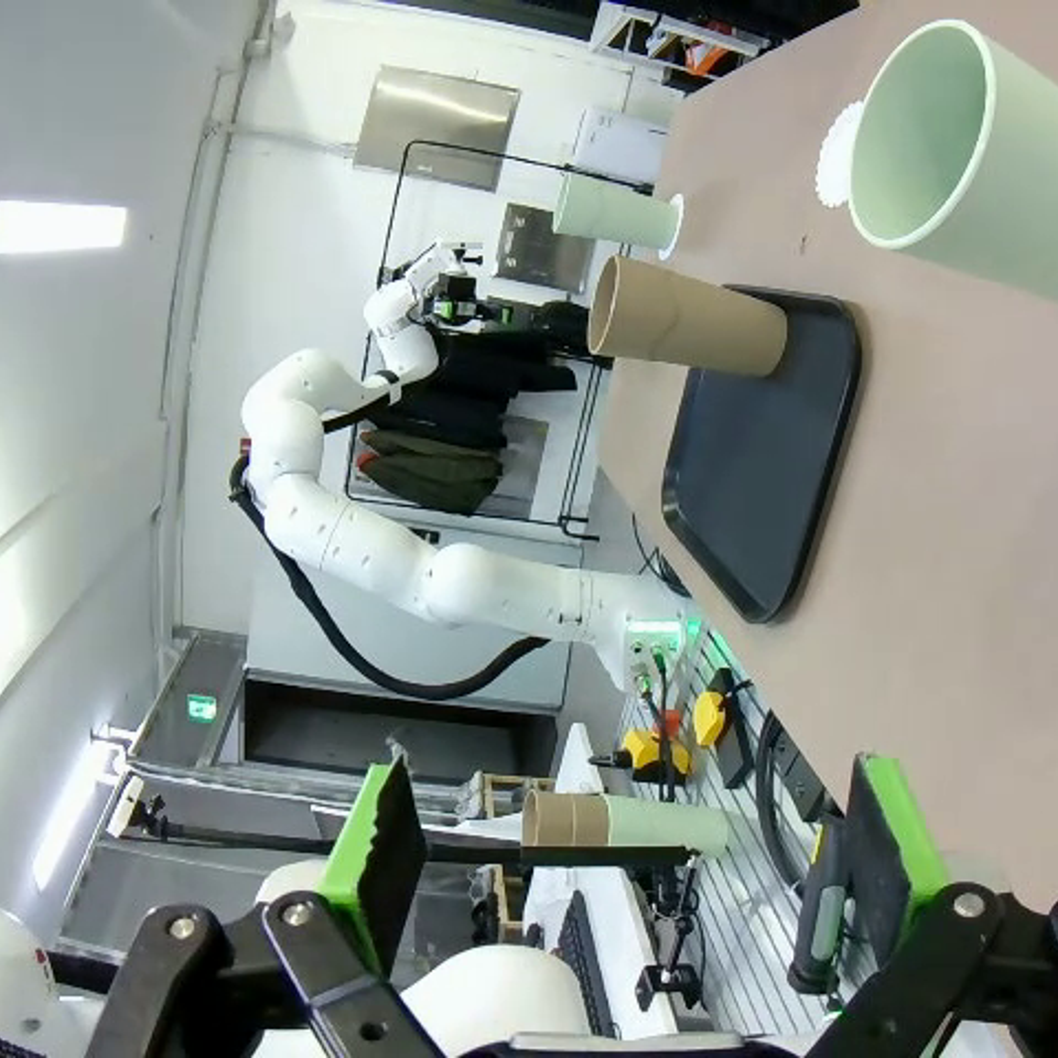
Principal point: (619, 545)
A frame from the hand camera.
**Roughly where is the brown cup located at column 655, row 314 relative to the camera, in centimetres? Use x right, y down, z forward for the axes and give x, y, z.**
(2.9, -18.7, 62.0)

